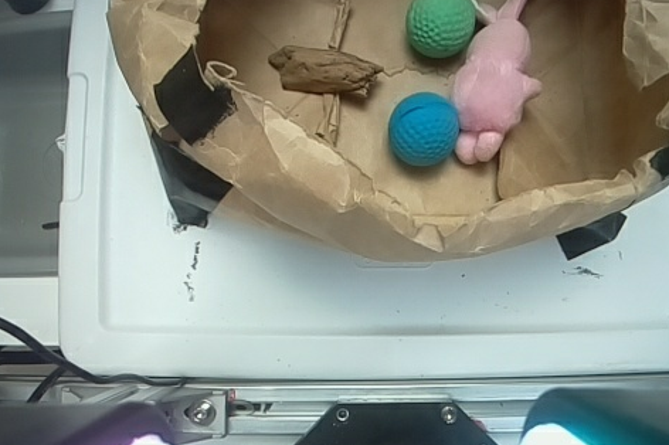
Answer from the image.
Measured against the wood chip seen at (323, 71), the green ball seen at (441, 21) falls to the right in the image.
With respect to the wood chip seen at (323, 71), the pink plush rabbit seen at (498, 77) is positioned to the right in the frame.
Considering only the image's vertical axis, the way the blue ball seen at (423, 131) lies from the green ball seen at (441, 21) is down.
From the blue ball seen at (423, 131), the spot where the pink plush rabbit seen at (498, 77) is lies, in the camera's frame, 4.0 cm to the right, 2.8 cm up and 0.7 cm back.
